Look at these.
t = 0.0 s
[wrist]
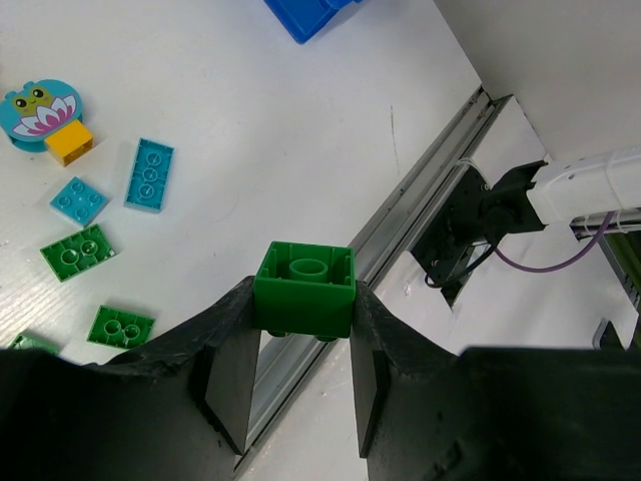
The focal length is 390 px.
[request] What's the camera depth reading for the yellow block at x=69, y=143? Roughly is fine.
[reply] 33 centimeters
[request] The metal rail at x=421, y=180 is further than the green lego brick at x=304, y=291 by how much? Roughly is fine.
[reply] 47 centimeters
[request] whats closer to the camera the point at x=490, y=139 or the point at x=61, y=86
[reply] The point at x=61, y=86
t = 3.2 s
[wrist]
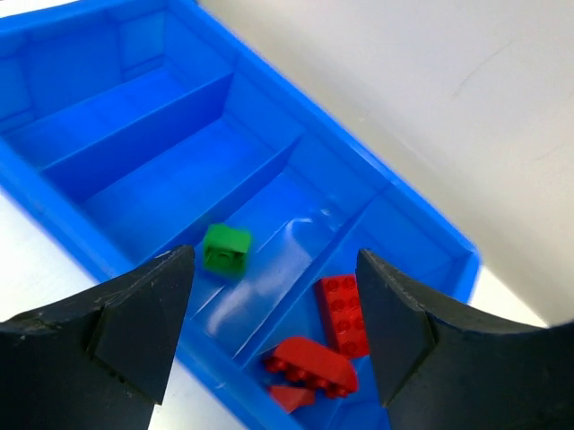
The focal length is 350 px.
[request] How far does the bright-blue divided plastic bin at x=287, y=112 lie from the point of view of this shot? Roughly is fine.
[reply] 29 centimeters
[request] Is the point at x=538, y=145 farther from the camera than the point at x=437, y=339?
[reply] Yes
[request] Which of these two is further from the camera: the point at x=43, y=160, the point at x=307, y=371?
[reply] The point at x=43, y=160
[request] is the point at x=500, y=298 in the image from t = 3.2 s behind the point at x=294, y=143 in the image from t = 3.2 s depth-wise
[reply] Yes
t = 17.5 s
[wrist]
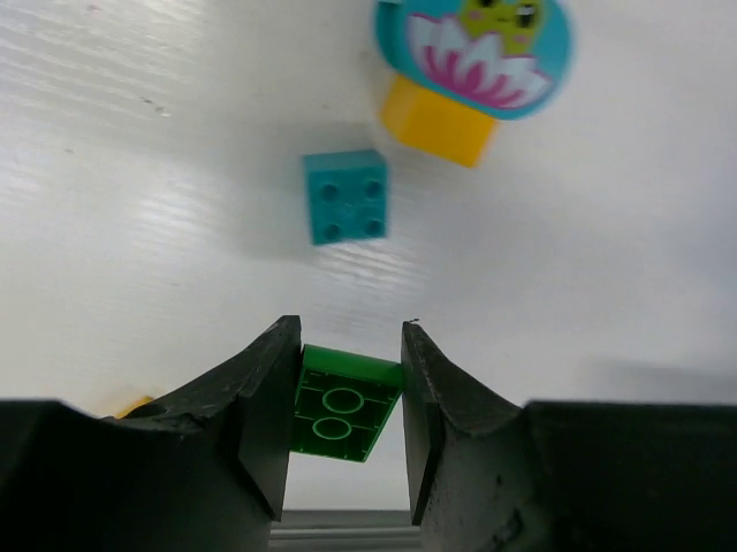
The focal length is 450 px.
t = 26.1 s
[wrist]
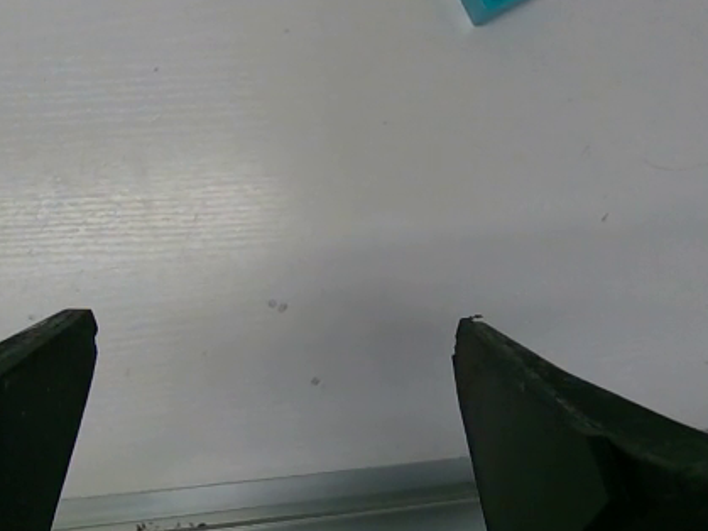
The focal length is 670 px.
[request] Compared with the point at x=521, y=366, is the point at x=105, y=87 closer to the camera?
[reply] No
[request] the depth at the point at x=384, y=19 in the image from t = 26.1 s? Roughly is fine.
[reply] 32 centimeters
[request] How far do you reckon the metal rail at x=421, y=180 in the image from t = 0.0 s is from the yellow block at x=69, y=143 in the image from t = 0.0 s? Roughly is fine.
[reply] 45 centimeters
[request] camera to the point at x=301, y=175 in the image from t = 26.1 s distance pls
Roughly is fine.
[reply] 32 centimeters
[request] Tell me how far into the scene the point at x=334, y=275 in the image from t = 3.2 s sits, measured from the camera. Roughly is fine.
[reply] 30 centimeters
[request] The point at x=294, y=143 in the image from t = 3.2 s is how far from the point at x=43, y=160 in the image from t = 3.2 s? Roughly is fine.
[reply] 20 centimeters
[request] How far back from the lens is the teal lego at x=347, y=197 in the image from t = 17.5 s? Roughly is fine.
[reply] 17 centimeters
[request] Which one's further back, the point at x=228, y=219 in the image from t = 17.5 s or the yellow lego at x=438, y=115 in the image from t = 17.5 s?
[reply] The point at x=228, y=219 in the image from t = 17.5 s
